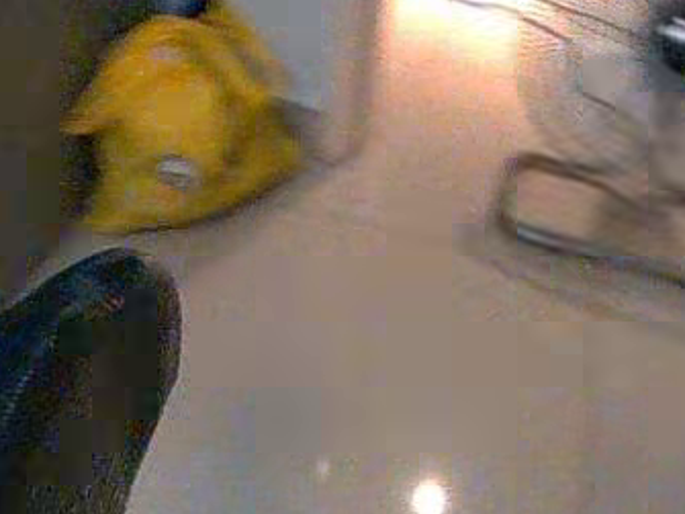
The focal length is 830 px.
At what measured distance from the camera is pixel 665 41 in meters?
1.012

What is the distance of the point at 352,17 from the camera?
114.0 cm

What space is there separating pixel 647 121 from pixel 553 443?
457 mm

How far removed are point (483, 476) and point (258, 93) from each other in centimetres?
56.0

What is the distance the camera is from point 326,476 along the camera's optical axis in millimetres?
911

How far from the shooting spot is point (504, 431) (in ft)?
3.136

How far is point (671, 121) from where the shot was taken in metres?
1.085

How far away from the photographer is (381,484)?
0.910m

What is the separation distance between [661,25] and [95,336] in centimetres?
106.1

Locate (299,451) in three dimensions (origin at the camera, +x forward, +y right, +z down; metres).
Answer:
(0.926, -0.046, 0.211)

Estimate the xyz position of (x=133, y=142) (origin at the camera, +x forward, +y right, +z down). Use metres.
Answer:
(1.032, -0.255, -0.141)

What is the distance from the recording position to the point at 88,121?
1.040 m

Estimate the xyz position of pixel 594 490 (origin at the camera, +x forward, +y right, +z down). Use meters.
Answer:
(0.916, 0.277, 0.256)

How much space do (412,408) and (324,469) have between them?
12.6 cm

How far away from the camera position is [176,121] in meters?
1.006

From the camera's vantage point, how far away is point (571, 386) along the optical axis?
39.50 inches
